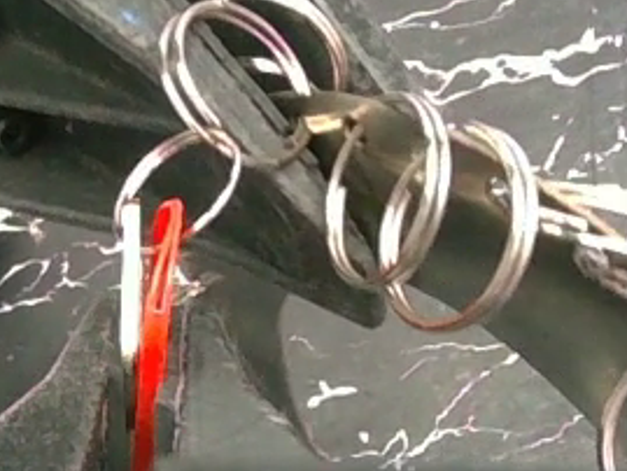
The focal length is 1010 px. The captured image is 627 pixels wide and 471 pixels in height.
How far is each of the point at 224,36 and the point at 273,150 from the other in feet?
0.06

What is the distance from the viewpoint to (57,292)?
0.38 metres

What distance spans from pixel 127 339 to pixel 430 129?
1.70 inches

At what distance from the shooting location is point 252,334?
0.36 m

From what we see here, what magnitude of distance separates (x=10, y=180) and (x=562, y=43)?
12.06 inches

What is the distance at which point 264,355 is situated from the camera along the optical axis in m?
0.35

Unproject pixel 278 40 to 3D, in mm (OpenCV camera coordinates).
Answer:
(-5, -25, 131)

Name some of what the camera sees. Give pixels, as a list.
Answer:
- keyring (430, 215)
- red key (155, 297)

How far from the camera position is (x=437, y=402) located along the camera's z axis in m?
0.33

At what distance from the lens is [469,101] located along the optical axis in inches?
16.20

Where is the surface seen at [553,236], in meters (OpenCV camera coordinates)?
(0.024, 0.000, 0.106)

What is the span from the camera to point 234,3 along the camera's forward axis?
5.10 inches

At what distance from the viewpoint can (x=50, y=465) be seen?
0.273 feet

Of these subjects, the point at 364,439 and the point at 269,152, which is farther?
the point at 364,439

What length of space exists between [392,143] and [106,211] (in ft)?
0.19

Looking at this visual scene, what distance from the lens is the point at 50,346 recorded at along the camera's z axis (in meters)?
0.37

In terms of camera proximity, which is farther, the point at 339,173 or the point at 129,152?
the point at 129,152

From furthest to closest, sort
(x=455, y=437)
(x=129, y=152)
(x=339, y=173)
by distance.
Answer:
(x=455, y=437), (x=129, y=152), (x=339, y=173)
